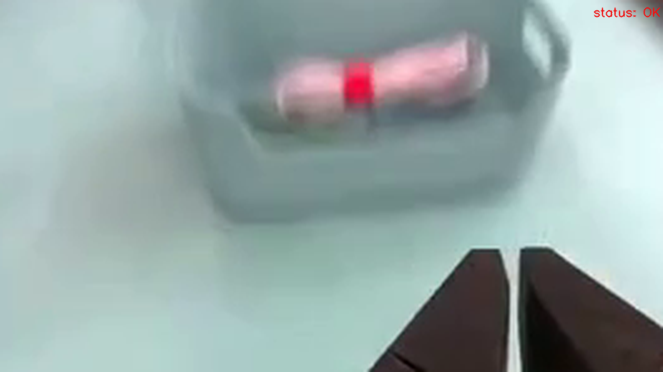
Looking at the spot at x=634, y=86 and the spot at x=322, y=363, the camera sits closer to the spot at x=322, y=363.
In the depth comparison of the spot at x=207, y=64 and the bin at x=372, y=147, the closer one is the bin at x=372, y=147.
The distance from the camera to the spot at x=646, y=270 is 0.39 m.
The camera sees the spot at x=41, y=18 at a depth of 0.57 m.
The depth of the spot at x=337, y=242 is 0.41 m.
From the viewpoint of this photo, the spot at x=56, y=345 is 0.36 m away.
